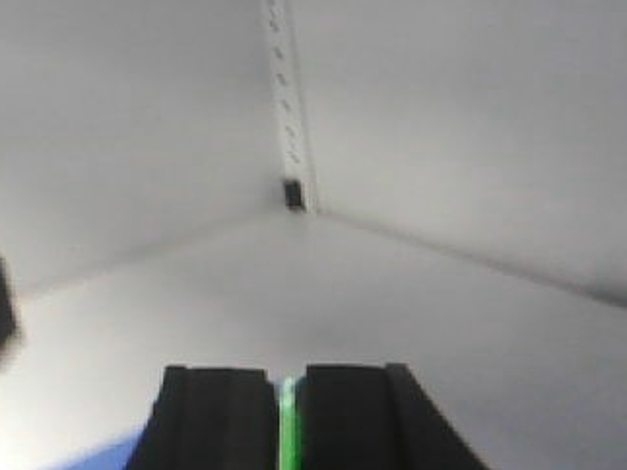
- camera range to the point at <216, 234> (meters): 0.68
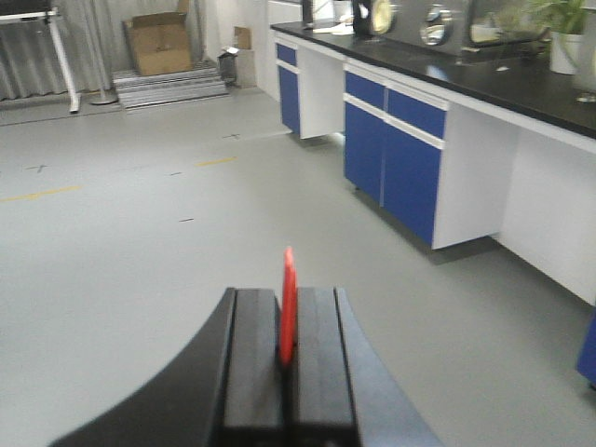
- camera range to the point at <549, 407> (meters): 1.24
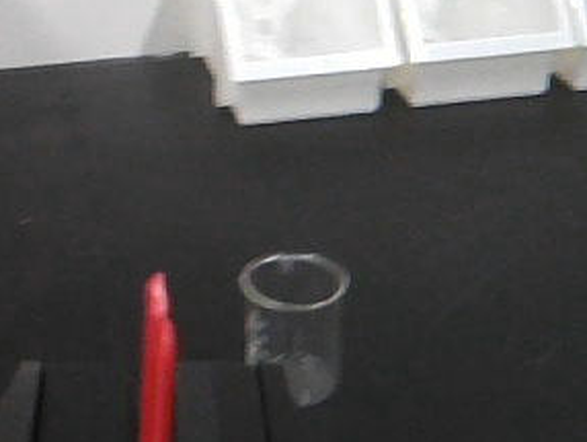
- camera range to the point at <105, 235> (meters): 0.74
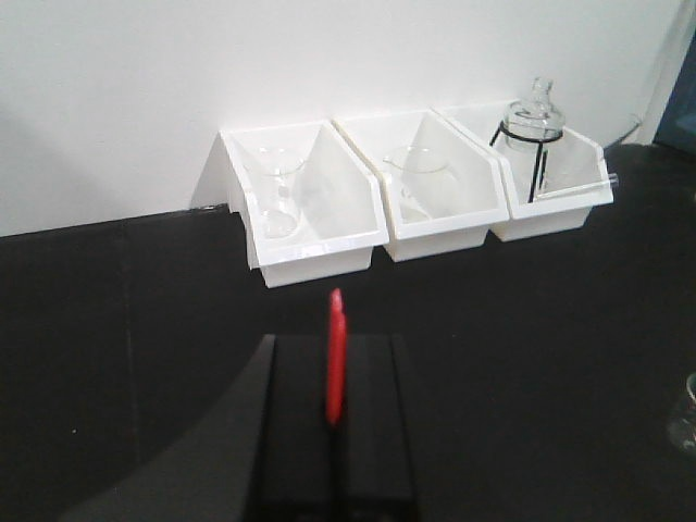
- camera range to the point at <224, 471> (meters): 0.07
